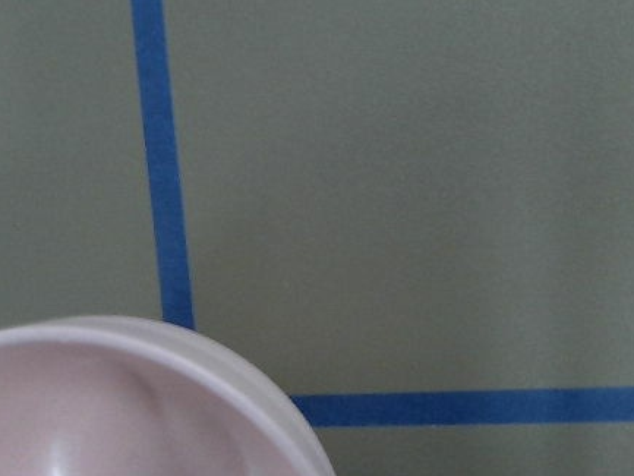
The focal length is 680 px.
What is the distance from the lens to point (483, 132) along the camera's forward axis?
195 mm

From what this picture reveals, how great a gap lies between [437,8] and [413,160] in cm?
4.4

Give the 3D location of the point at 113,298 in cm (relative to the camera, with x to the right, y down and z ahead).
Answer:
(-6.5, 1.9, 21.6)

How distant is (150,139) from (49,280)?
0.189 feet

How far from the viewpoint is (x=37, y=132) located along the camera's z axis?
21.3 cm

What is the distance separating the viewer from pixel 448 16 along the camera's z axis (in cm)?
19.3

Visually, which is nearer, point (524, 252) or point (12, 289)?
point (524, 252)

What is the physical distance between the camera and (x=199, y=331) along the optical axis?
21.3 cm

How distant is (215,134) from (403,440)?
0.357 ft

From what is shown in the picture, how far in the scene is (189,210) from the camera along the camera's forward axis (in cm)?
20.9

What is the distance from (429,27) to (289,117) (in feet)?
0.159

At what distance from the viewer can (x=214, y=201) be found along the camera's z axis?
20.7 centimetres

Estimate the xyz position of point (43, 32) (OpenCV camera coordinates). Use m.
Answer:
(-0.087, -0.065, 0.209)

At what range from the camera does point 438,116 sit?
196 mm

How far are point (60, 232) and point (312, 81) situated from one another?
0.094 meters

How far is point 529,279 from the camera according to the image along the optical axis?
0.649 ft

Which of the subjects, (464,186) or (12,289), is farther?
(12,289)

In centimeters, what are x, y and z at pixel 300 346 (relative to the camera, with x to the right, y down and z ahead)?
(-0.5, 3.3, 20.9)

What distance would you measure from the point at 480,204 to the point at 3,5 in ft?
0.531

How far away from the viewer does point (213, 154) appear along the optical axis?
206 mm
